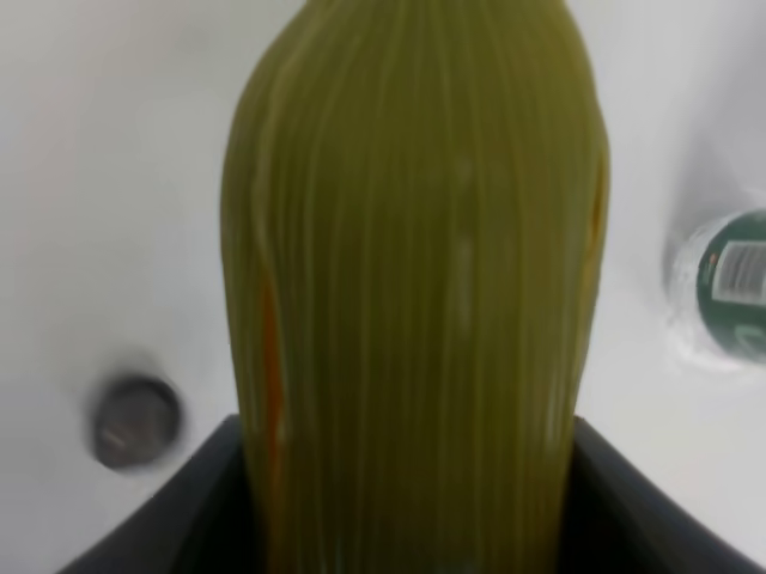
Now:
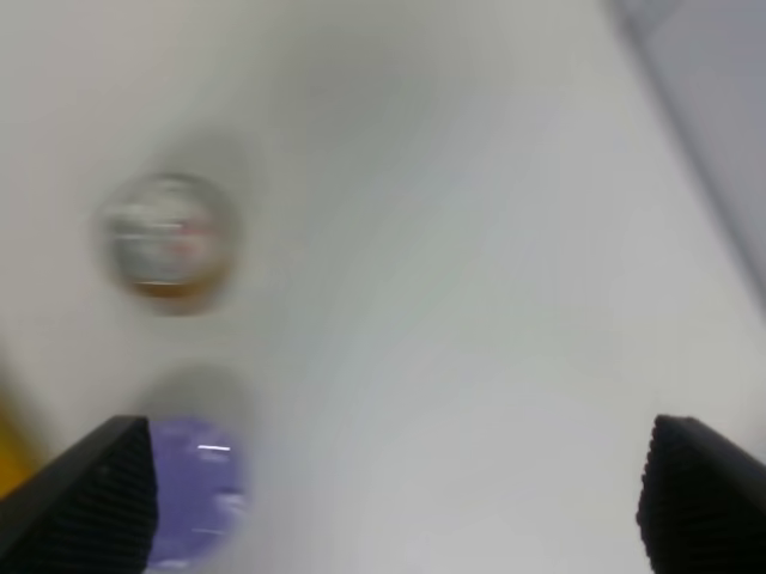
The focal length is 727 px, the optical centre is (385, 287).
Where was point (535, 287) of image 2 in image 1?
out of view
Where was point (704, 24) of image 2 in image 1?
out of view
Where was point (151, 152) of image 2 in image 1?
out of view
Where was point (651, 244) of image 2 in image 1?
out of view
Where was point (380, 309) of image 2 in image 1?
out of view
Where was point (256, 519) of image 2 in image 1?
out of view
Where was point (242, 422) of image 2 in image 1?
out of view
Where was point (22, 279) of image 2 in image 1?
out of view
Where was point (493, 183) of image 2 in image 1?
out of view
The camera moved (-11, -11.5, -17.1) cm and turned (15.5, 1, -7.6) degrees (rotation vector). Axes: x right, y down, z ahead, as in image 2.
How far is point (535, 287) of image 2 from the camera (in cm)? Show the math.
In image 1: out of view, so can't triangulate
Depth by eye ≈ 49.5 cm
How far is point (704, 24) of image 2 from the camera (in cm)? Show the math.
In image 1: out of view, so can't triangulate
Depth by eye ≈ 49.4 cm
